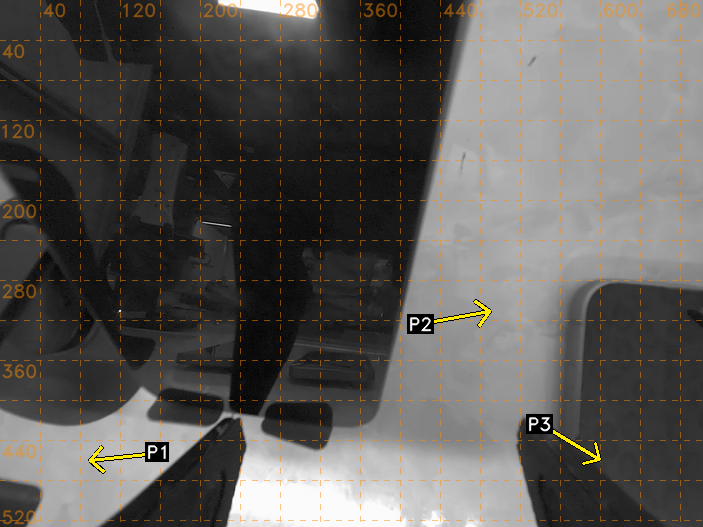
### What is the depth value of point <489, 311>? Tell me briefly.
0.111m or so.

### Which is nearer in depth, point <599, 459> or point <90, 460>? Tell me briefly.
Should be point <599, 459>.

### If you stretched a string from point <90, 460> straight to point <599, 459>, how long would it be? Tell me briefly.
It's about 0.187m.

